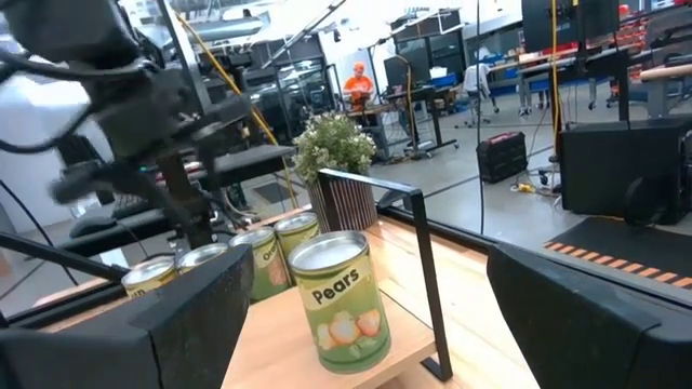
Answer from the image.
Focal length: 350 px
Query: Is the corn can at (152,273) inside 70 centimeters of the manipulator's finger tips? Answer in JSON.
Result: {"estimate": true}
